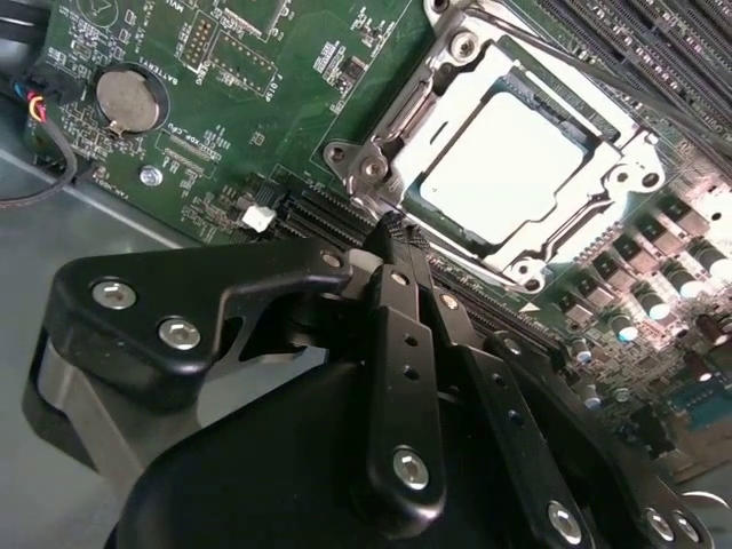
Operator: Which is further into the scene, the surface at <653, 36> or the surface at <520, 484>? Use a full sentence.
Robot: From the camera's viewpoint, the farther of the surface at <653, 36> and the surface at <520, 484> is the surface at <653, 36>.
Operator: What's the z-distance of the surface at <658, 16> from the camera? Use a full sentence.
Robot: From the lens, the surface at <658, 16> is about 128 mm away.
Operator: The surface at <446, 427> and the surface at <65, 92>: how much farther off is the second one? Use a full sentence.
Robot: The additional distance from the camera to the surface at <65, 92>, beyond the surface at <446, 427>, is 58 mm.
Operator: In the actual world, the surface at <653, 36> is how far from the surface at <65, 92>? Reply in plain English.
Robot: Straight-line distance, the surface at <653, 36> to the surface at <65, 92>: 179 mm.
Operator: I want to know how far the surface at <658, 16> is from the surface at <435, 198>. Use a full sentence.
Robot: The Euclidean distance from the surface at <658, 16> to the surface at <435, 198> measures 81 mm.
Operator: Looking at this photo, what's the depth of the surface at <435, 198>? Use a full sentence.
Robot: The distance from the camera to the surface at <435, 198> comes out to 156 mm.
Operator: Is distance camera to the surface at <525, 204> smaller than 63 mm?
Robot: No.
